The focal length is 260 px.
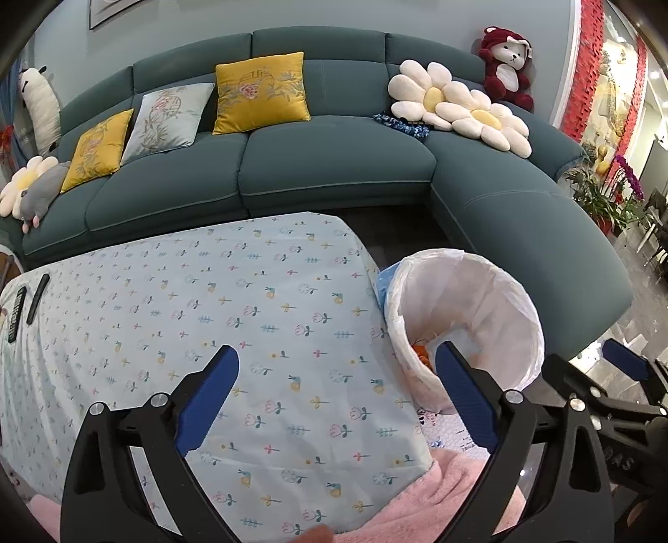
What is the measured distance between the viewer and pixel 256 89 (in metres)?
0.85

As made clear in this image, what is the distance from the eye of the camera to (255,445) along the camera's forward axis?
0.23 meters

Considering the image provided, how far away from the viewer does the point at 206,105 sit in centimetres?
90.9

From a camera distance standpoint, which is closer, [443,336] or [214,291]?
[214,291]

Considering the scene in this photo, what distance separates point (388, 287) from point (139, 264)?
0.45 meters

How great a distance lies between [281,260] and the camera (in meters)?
0.41

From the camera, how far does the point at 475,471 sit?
202 millimetres

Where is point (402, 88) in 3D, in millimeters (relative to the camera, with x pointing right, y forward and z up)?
(336, 1010, 909)

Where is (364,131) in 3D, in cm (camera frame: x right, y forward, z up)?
(11.2, 87.4, 53.1)

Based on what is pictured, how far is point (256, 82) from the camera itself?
0.85 meters

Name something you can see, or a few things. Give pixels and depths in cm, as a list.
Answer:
- table (175, 301): 34.5 cm

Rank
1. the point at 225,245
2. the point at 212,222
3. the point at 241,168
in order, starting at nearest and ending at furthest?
1. the point at 225,245
2. the point at 241,168
3. the point at 212,222

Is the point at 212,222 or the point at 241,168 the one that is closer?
the point at 241,168

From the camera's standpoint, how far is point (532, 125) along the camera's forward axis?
0.94 metres

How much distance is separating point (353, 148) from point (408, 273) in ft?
2.00

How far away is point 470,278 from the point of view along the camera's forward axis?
411mm

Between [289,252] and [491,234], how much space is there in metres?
0.53

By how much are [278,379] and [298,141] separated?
79.9 centimetres
